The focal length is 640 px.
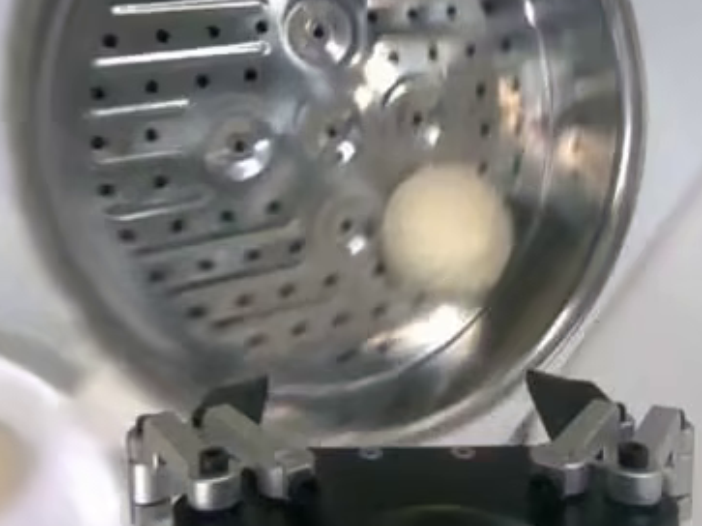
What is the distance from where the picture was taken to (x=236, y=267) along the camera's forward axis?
34.3cm

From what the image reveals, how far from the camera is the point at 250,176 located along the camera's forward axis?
336mm

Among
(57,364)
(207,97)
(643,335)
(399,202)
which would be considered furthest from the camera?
(643,335)

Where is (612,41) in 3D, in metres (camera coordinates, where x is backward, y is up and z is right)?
(-0.322, 0.115, 0.136)

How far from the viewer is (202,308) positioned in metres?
0.342

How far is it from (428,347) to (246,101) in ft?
0.554

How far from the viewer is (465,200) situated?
341 mm

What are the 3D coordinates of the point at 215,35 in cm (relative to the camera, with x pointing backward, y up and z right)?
(-31.7, 11.4, -6.8)

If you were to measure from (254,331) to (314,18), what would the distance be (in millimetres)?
171

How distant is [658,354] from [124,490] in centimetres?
44.7

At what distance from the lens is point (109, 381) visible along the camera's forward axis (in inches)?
11.22

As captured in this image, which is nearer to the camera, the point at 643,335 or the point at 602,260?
the point at 602,260

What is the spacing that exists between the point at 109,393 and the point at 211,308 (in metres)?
0.074

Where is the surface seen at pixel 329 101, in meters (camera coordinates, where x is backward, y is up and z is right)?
(-0.342, 0.087, -0.011)

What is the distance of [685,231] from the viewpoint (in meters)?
0.610

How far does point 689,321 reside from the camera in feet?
1.801

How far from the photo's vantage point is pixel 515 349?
1.076ft

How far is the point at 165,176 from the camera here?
321 mm

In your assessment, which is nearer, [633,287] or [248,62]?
[248,62]

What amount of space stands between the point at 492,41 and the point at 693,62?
0.355m

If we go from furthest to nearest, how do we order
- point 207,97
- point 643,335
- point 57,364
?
point 643,335
point 57,364
point 207,97

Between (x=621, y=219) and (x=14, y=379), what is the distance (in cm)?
39.1
